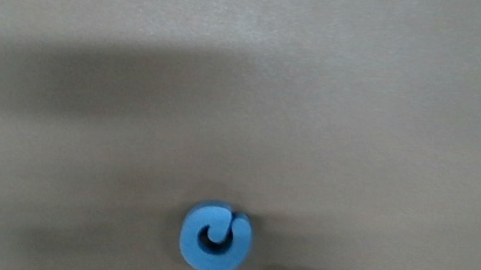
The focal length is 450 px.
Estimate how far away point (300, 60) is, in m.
0.204
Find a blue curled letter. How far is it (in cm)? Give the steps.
Position in the image: (217, 234)
Edge pixels: (184, 222), (247, 254)
Apparent size = √((247 − 184)² + (254 − 222)²) = 71 px
Real size ≈ 3.2 cm
Depth = focal length × real size ÷ apparent size = 450 × 3.2 ÷ 71 = 20.3 cm
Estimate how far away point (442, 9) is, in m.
0.205
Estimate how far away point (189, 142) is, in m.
0.205
